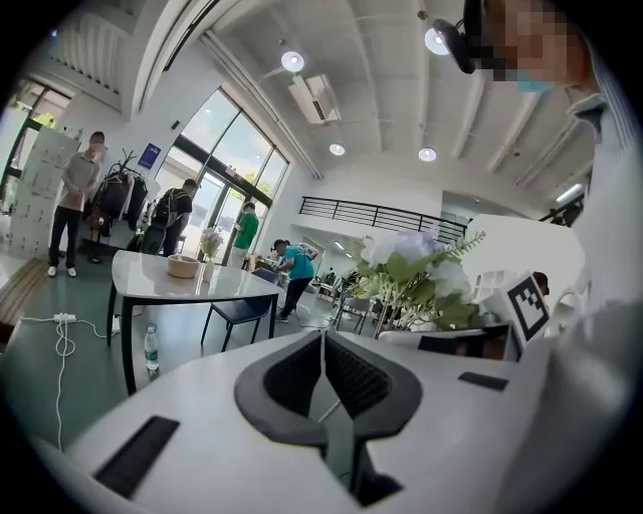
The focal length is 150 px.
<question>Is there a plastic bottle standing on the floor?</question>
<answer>Yes, there is.</answer>
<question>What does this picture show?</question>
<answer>It shows a bright, high-ceilinged room with tables, chairs, flowers and several people, seen through a wide-angle lens with a dark gripper in front.</answer>
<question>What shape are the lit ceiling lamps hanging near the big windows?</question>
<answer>They look round.</answer>
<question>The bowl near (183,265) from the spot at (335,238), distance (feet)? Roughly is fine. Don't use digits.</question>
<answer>Seventeen feet</answer>
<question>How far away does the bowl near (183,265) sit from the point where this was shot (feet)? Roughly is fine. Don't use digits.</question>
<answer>Two feet</answer>
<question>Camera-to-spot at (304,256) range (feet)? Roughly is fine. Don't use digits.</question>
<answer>Seven feet</answer>
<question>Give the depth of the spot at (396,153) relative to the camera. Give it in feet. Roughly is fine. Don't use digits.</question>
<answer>Sixteen feet</answer>
